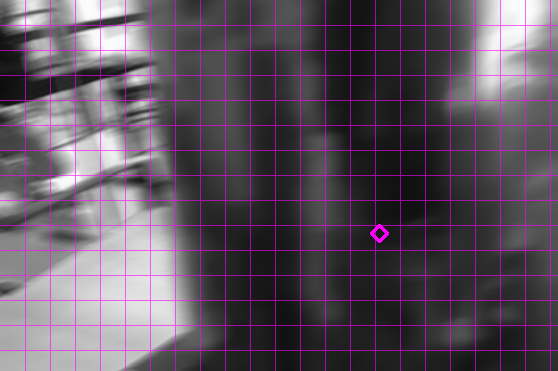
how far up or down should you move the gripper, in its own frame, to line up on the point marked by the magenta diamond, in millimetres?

37 mm up

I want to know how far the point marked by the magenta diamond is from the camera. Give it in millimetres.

around 58 mm

